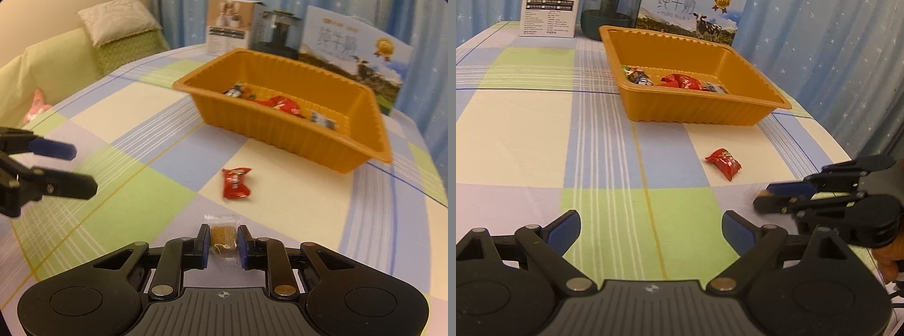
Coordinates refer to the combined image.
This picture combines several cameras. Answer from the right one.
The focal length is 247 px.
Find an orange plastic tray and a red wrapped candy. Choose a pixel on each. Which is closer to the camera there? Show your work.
Orange plastic tray: pixel (691, 109), depth ≈ 30.8 cm
Red wrapped candy: pixel (723, 163), depth ≈ 27.1 cm
Depths: 27.1 < 30.8
Closer to the camera: red wrapped candy
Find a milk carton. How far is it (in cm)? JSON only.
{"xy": [691, 7], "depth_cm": 52.6}
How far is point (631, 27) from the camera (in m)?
0.546
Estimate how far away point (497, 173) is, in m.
0.198
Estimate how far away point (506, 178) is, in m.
0.197
